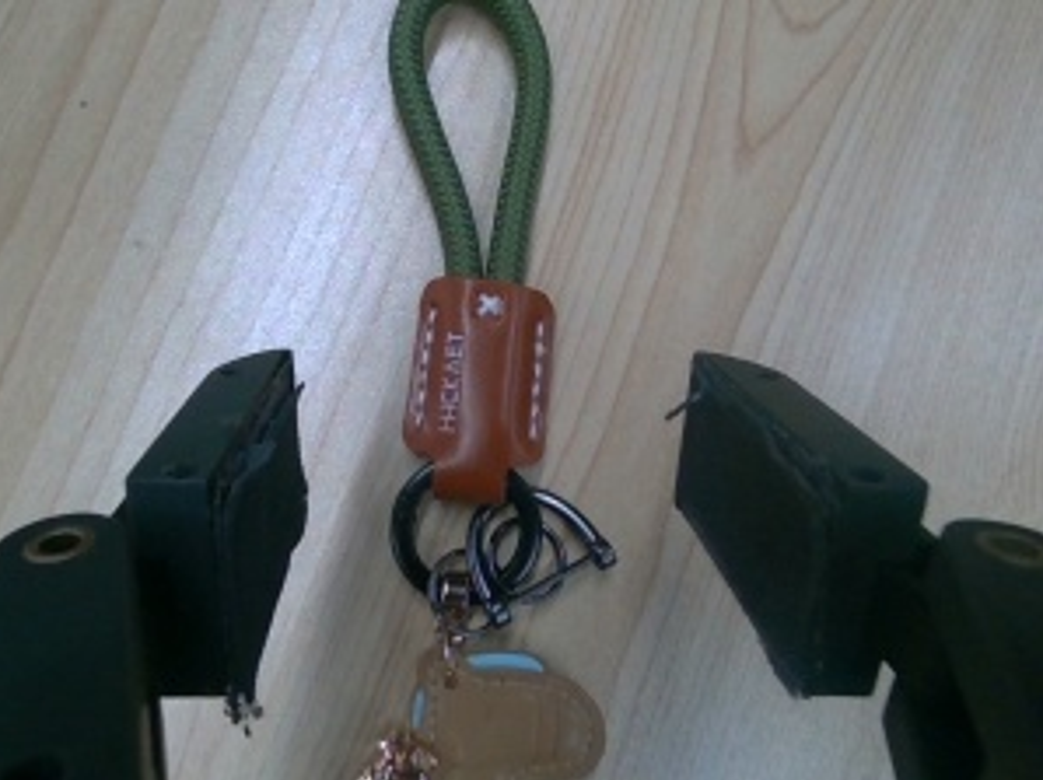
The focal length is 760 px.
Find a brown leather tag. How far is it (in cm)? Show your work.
Pixel: (484, 348)
Edge pixels: (468, 498), (487, 282)
Span in the image = sqrt((487 - 468)**2 + (498 - 282)**2) = 217 px
Physical span ~ 3.9 cm
Depth = focal length * physical span / span in the image = 760 * 3.9 / 217 = 13.7 cm
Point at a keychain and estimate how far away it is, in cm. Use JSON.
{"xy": [502, 732], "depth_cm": 13.5}
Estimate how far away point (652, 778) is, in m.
0.141
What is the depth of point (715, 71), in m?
0.155
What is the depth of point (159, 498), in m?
0.075
